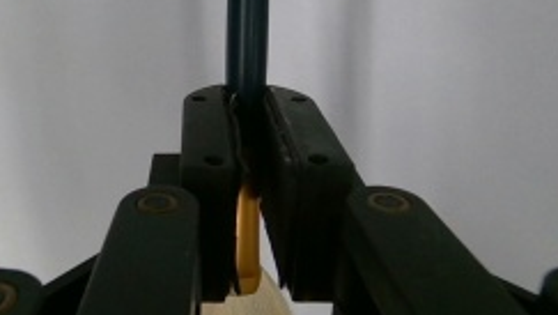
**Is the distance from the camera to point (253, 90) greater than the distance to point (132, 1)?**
no

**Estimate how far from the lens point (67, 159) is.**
roughly 16.9 centimeters

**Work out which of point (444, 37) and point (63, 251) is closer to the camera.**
point (444, 37)

